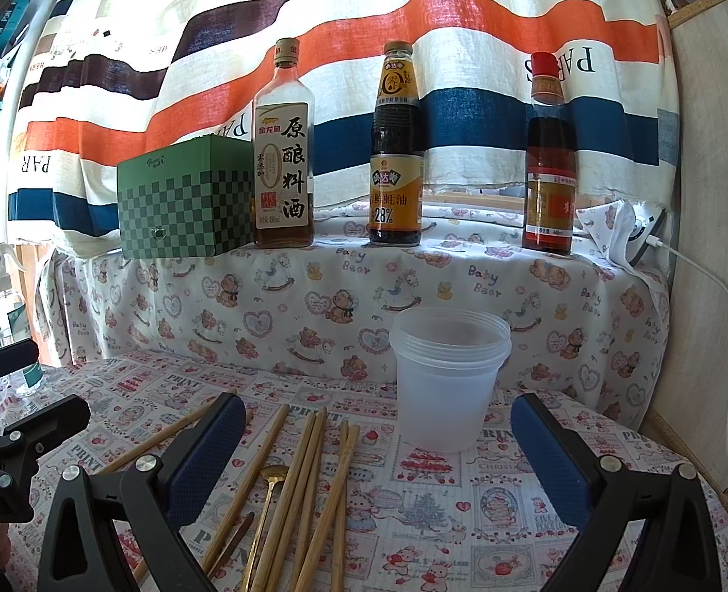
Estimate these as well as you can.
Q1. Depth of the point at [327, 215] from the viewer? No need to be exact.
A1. I'd estimate 42 cm.

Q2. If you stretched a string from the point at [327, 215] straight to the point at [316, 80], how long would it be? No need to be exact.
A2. It's about 18 cm.

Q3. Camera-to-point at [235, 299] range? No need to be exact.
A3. Roughly 34 cm.

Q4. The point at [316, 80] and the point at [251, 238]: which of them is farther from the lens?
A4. The point at [251, 238].

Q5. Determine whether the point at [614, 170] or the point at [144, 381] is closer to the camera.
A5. It looks like the point at [614, 170] is nearer.

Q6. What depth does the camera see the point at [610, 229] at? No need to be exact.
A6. The point at [610, 229] sits about 31 cm away.

